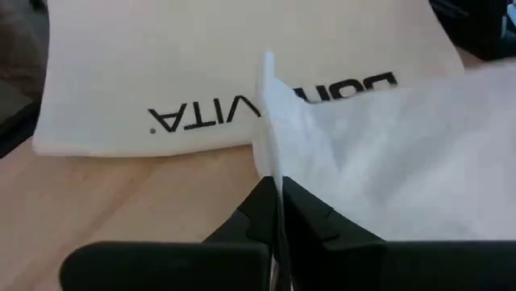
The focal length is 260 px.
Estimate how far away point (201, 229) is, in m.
0.159
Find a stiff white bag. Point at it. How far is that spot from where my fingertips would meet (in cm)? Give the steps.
Where the fingertips would meet: at (282, 190), depth ≈ 10.9 cm
Stiff white bag: at (161, 81), depth ≈ 18.0 cm
Ahead = object depth − fingertip depth = 18.0 − 10.9 = 7.1 cm
Right of the fingertips ≈ -7.6 cm
Down from the fingertips ≈ -6.3 cm
Distance = √(ahead² + right² + down²) = √(7.1² + (-7.6)² + (-6.3)²) = 12.2 cm
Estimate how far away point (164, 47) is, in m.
0.190
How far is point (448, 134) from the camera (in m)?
0.181
